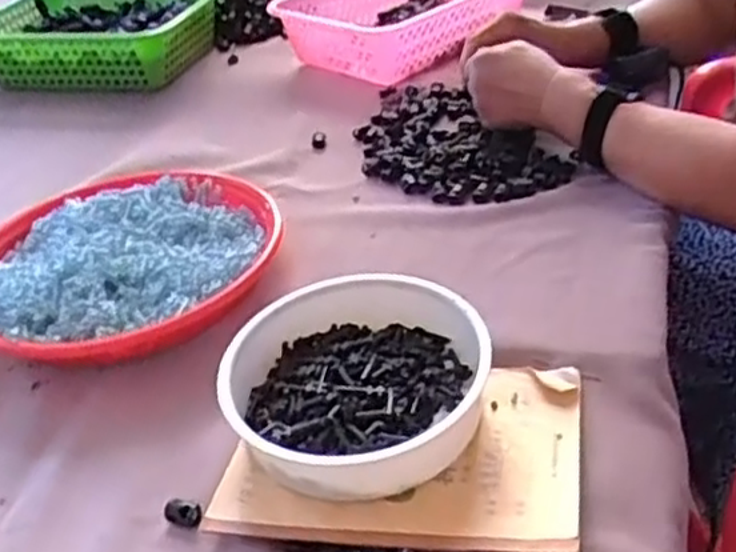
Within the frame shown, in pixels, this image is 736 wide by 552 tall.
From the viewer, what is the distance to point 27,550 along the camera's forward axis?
1.658ft

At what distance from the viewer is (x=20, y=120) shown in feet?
3.29

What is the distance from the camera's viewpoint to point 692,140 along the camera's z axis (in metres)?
0.67

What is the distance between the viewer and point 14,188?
87.8cm

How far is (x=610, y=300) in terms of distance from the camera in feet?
1.98

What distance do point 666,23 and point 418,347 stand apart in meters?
0.67

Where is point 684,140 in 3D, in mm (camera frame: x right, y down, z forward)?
(255, -109, 672)

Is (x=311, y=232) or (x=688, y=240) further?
(x=688, y=240)

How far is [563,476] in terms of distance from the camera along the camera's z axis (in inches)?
19.01

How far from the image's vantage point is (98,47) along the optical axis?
1.00 metres

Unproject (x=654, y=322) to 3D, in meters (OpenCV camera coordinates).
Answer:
(0.195, 0.031, 0.570)

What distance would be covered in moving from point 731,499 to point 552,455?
44.1cm

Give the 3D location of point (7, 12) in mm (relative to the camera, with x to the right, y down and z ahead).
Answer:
(-468, -342, 1122)

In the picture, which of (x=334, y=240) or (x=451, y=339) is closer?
(x=451, y=339)

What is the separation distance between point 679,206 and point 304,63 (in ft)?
1.72

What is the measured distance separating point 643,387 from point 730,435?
13.62 inches

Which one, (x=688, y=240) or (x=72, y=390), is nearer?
(x=72, y=390)

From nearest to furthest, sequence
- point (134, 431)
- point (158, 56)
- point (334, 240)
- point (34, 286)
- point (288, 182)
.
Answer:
point (134, 431) → point (34, 286) → point (334, 240) → point (288, 182) → point (158, 56)

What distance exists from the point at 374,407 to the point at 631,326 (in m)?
0.19

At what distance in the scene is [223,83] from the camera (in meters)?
1.06

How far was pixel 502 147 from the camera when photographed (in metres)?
0.78

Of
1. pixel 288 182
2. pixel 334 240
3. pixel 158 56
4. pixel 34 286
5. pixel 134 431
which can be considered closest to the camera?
pixel 134 431

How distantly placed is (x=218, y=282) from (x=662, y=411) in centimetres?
31.9
